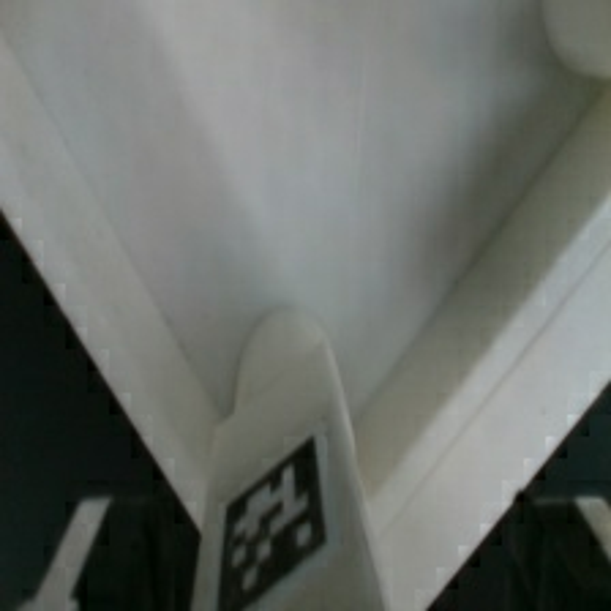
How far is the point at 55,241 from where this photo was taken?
0.098 metres

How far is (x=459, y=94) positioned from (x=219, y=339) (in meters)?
0.081

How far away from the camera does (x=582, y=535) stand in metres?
0.073

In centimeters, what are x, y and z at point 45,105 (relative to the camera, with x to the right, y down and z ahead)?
(-7.1, -2.9, 11.5)

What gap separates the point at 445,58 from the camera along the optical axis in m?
0.122

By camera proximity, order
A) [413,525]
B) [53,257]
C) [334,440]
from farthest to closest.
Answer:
[413,525], [53,257], [334,440]

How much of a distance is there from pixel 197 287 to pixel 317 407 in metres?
0.052

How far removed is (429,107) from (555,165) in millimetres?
39

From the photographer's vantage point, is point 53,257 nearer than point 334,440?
No

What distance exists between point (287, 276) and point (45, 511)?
0.292 ft

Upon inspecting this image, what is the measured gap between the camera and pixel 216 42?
0.116 metres

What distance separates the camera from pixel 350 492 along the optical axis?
0.229 ft

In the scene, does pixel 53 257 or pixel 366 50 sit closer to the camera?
pixel 53 257

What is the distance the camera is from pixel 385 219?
0.129 metres

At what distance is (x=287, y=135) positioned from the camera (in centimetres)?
12.2

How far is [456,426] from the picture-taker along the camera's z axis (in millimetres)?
114

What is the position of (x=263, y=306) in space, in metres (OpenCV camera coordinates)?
(-0.014, 0.001, 0.130)

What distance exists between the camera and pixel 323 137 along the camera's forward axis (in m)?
0.123

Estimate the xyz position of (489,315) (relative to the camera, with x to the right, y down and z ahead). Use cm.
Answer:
(4.9, 0.2, 11.7)

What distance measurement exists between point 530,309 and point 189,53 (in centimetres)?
9.7

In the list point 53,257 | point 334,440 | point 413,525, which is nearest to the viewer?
point 334,440

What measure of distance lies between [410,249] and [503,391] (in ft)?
0.114

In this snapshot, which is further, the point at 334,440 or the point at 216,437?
the point at 216,437
